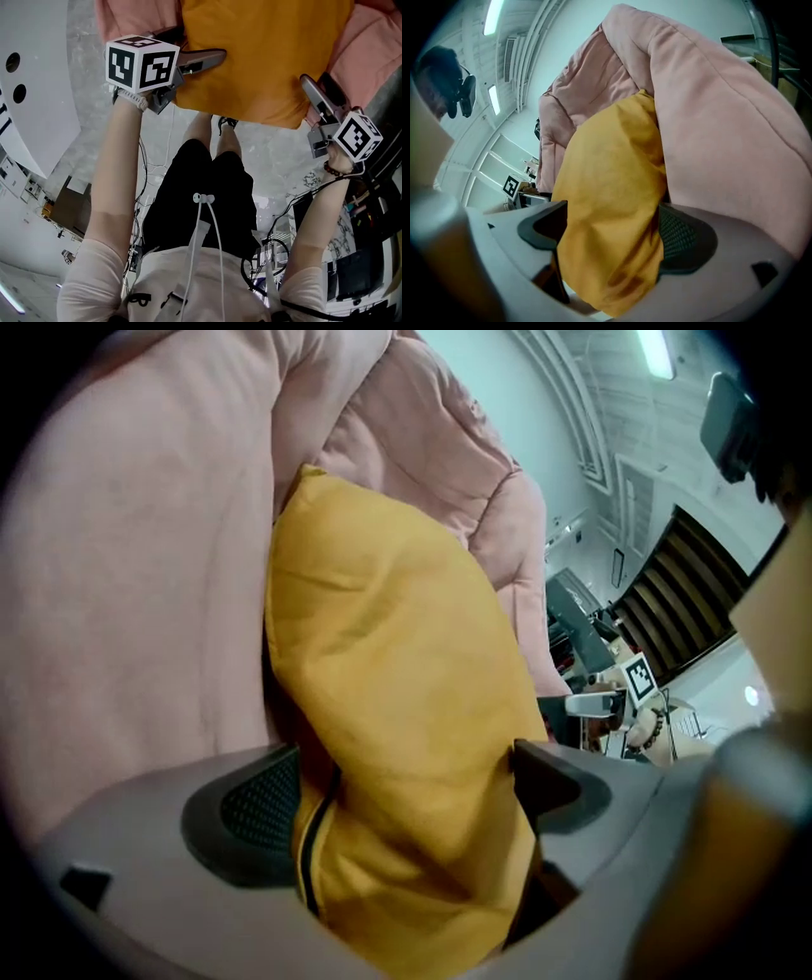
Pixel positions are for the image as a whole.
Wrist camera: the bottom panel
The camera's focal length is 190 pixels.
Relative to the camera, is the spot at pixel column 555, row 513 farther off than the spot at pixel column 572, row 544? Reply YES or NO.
NO
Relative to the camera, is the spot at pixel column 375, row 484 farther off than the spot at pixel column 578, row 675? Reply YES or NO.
NO
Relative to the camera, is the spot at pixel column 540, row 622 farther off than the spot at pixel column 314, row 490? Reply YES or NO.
YES
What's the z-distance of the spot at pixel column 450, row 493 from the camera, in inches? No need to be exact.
12
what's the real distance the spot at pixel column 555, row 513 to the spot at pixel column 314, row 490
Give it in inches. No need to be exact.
136
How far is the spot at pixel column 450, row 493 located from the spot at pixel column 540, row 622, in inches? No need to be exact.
13
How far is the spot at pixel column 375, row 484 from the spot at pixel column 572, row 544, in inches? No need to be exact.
159
